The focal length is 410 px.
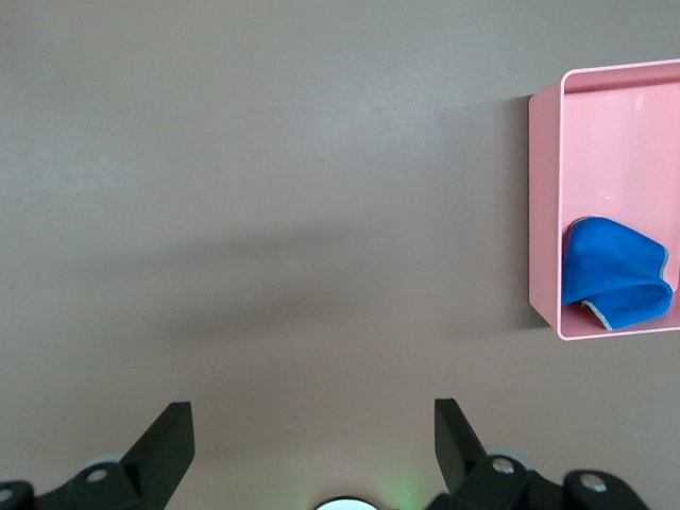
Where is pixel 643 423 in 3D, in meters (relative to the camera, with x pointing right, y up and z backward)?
(0.481, -0.267, -0.652)

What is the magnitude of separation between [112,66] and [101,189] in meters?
0.164

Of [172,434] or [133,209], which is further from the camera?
[133,209]

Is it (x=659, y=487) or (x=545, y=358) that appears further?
(x=659, y=487)

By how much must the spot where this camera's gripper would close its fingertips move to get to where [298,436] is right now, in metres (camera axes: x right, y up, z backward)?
(-0.060, -0.227, -0.491)

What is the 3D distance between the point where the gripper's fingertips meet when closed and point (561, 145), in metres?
0.440

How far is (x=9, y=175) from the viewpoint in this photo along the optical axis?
22.31 inches

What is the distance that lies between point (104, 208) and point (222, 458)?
42.9 cm

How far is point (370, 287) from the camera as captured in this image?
60.2 cm

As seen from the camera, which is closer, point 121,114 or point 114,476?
point 114,476

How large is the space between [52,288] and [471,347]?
631 mm

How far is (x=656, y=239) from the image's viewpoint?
58.9cm

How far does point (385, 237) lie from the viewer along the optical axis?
58.7cm

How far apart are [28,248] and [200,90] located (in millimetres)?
340

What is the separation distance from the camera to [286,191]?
22.54 inches

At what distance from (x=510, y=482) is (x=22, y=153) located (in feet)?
2.281

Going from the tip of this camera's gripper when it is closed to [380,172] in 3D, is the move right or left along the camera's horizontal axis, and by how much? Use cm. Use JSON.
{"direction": "right", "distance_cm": 6.4}

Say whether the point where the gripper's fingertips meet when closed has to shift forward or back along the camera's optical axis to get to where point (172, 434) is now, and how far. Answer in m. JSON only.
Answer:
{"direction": "back", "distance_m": 0.032}

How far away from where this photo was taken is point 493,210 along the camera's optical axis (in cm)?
57.9

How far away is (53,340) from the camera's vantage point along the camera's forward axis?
2.031 feet

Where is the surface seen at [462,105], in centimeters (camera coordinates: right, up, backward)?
(16.1, 20.2, -54.9)

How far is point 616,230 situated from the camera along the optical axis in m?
0.564

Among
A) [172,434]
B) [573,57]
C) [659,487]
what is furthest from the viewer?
[659,487]

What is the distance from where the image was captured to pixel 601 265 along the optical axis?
53.6 centimetres

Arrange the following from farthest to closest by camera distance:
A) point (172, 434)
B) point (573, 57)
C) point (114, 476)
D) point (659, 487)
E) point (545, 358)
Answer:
point (659, 487) > point (545, 358) > point (573, 57) > point (172, 434) > point (114, 476)

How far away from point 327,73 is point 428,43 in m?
0.137

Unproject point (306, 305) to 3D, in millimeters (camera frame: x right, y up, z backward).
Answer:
(-53, -72, -608)
